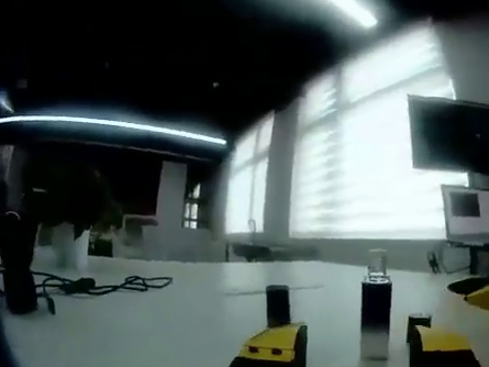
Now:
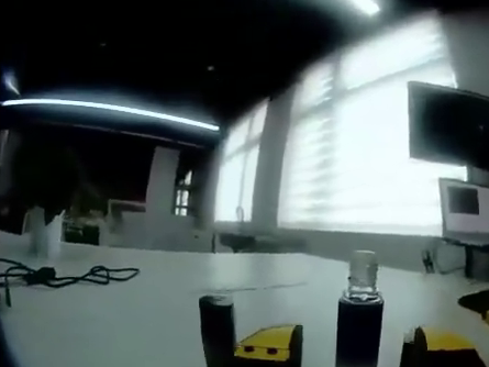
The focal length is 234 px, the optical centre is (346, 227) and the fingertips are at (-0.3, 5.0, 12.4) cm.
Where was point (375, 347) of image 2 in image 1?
[387, 321]
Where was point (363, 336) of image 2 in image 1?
[377, 308]
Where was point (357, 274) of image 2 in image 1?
[371, 264]
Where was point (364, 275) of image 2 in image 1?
[377, 264]
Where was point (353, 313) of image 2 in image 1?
[370, 292]
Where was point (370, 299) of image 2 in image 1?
[382, 280]
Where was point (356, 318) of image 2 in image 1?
[372, 295]
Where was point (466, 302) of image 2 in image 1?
[454, 288]
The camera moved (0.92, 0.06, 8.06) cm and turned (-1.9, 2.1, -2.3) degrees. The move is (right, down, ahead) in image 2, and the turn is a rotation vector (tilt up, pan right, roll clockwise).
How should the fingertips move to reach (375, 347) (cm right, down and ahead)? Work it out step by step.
Same point in image 1: (387, 321)
Lens distortion: too large to triangulate
Depth ≈ 14.1 cm
Right of the camera ≈ 1.9 cm
Down from the camera ≈ 8.1 cm
From the fingertips = (right, down, depth) − fingertips = (1.9, 8.1, 14.1) − (-0.3, 5.0, 12.4) = (2.2, 3.1, 1.7) cm
If I closed now, would that point be between the fingertips? no
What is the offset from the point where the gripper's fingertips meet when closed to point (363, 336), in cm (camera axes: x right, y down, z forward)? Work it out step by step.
Same point in image 1: (377, 308)
Lens distortion: too large to triangulate
Depth ≈ 13.8 cm
Right of the camera ≈ 1.1 cm
Down from the camera ≈ 7.0 cm
From the fingertips = (right, down, depth) − fingertips = (1.1, 7.0, 13.8) − (-0.3, 5.0, 12.4) = (1.4, 2.0, 1.4) cm
If I closed now, would that point be between the fingertips? no
